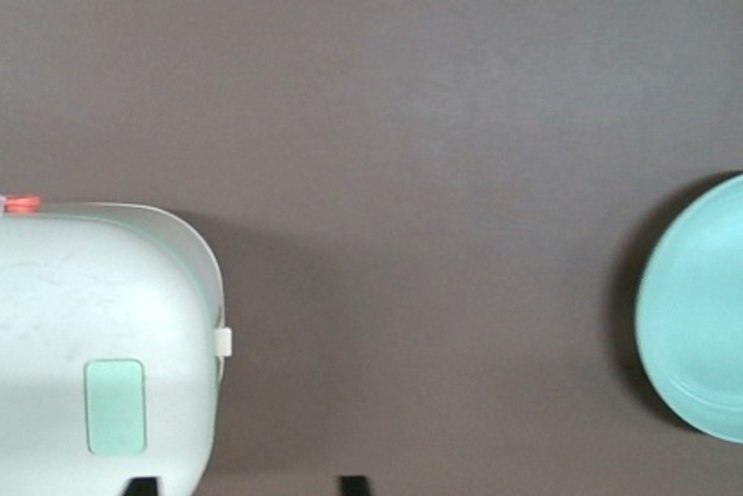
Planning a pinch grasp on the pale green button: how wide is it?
~1.0 inches
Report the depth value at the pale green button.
~11.5 inches
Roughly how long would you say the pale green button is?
~1.7 inches
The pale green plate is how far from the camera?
~18.7 inches
